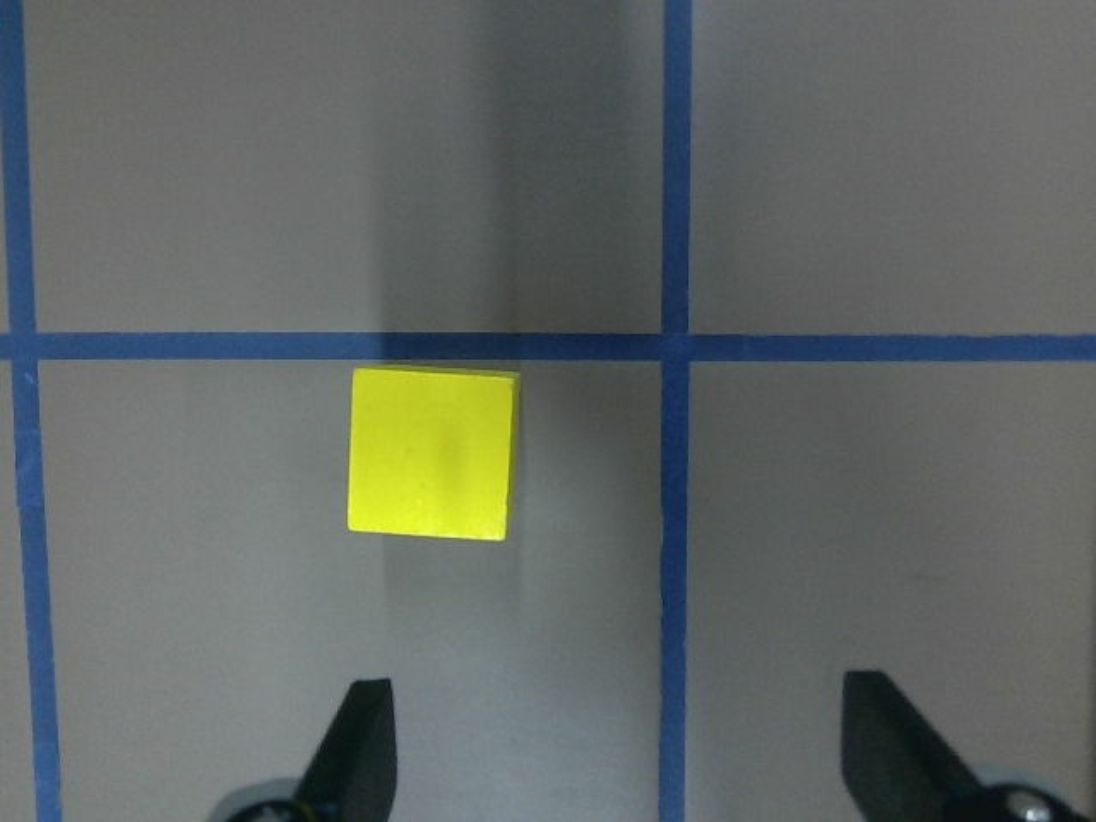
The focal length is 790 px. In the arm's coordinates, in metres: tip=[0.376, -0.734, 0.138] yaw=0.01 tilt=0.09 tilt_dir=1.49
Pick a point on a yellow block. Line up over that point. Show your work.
Yellow block: pixel (432, 428)
Going straight down, the gripper lands at: (586, 558)
Error right in the picture ≈ -0.048 m
Error up in the picture ≈ 0.051 m
Picture right, in the arm's axes = (cos(yaw), sin(yaw)) = (cos(0.01), sin(0.01)) = (1.000, 0.010)
Picture up, in the arm's axes = (-sin(yaw), cos(yaw)) = (-0.010, 1.000)
Move = error right × picture right + error up × picture up = -0.048 × (1.000, 0.010) + 0.051 × (-0.010, 1.000) = (-0.049, 0.051) m
Target = tip + move = (0.376, -0.734) + (-0.049, 0.051) = (0.327, -0.683) m
Length of the move = √((-0.049)² + 0.051²) = 0.071 m
Already lined up (within 0.02 m)? 0.071 ≥ 0.02, so no
